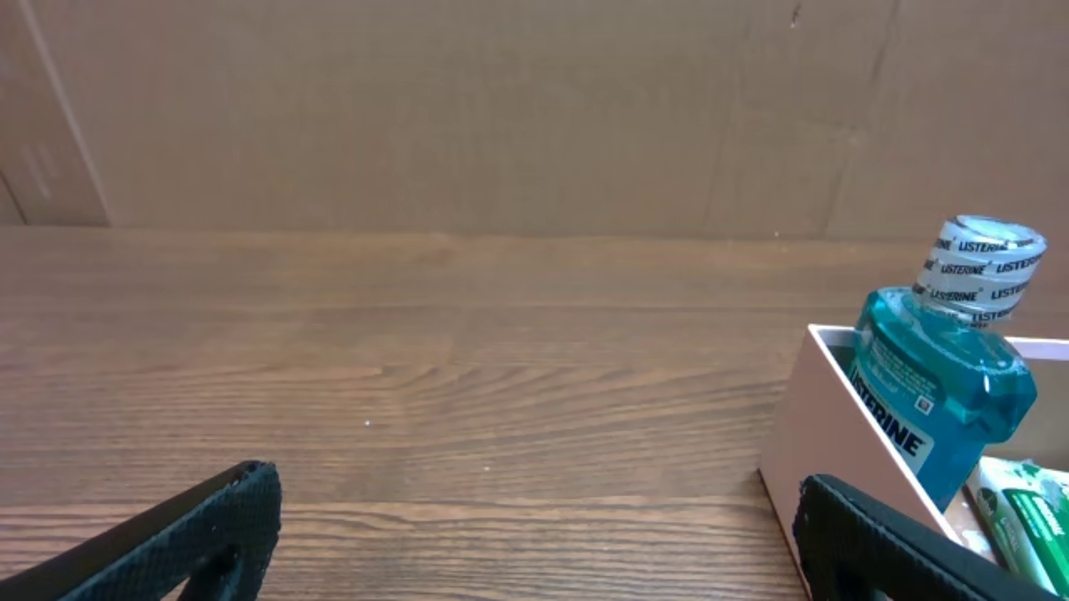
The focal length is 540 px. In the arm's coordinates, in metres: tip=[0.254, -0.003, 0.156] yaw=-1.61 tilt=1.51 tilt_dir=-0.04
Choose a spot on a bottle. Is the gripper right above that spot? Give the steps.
Bottle: pixel (939, 384)
Spot straight below the gripper: below the picture
Error right in the picture ≈ 0.159 m
Error up in the picture ≈ 0.100 m
Picture right, in the arm's axes = (cos(yaw), sin(yaw)) = (cos(-1.61), sin(-1.61)) = (-0.039, -0.999)
Picture up, in the arm's axes = (-sin(yaw), cos(yaw)) = (0.999, -0.039)
Move = error right × picture right + error up × picture up = 0.159 × (-0.039, -0.999) + 0.100 × (0.999, -0.039) = (0.094, -0.163) m
Goal = tip + move = (0.254, -0.003) + (0.094, -0.163) = (0.348, -0.166) m
Length of the move = √(0.094² + (-0.163)²) = 0.188 m
Lined up (within 0.02 m)? 0.188 ≥ 0.02, so no
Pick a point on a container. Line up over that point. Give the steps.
Container: pixel (820, 436)
Spot straight below the gripper: below the picture
Error right in the picture ≈ 0.140 m
Error up in the picture ≈ 0.125 m
Picture right, in the arm's axes = (cos(yaw), sin(yaw)) = (cos(-1.61), sin(-1.61)) = (-0.039, -0.999)
Picture up, in the arm's axes = (-sin(yaw), cos(yaw)) = (0.999, -0.039)
Move = error right × picture right + error up × picture up = 0.140 × (-0.039, -0.999) + 0.125 × (0.999, -0.039) = (0.119, -0.145) m
Goal = tip + move = (0.254, -0.003) + (0.119, -0.145) = (0.373, -0.148) m
Length of the move = √(0.119² + (-0.145)²) = 0.188 m
Lined up before moving (within 0.02 m)? 0.188 ≥ 0.02, so no
